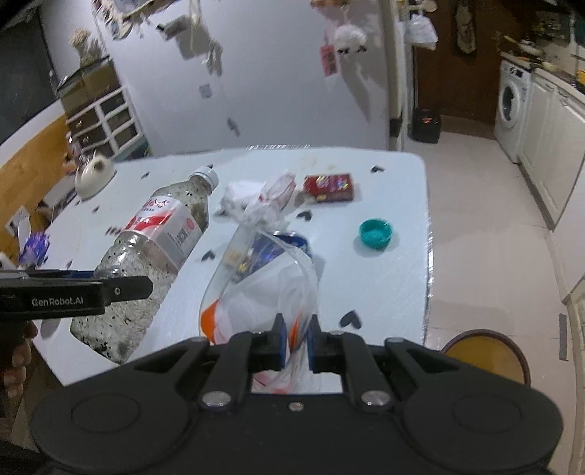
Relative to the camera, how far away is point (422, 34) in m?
1.42

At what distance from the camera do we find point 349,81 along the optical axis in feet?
2.35

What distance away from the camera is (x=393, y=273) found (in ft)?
1.17

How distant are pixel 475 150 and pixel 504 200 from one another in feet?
2.29

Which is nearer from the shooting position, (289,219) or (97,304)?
(97,304)

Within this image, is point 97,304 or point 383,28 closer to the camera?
point 97,304

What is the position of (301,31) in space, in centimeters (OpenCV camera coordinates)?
(0.7, -66.9, 62.4)

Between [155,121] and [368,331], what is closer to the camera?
[368,331]

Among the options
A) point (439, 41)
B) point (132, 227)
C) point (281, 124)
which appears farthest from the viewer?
point (439, 41)

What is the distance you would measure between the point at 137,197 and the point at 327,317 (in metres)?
0.62

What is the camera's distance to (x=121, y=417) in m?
0.04

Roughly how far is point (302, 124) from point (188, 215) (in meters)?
0.79

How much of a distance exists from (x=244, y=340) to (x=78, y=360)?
468mm

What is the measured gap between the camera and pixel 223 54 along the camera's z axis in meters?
0.74

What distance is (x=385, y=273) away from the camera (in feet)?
1.17

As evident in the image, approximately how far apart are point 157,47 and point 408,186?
3.540 feet

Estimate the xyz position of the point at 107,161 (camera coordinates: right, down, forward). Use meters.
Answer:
(-0.706, -0.338, 0.782)

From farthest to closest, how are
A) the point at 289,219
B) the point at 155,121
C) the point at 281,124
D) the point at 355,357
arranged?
the point at 155,121 → the point at 281,124 → the point at 289,219 → the point at 355,357

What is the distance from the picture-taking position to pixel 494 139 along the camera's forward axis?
1976 millimetres

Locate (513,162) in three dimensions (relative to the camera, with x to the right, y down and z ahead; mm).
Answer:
(1815, -770, 1680)

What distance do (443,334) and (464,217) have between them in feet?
2.56

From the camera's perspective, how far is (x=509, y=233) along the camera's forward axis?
4.093 ft

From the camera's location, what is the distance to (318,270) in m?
0.38
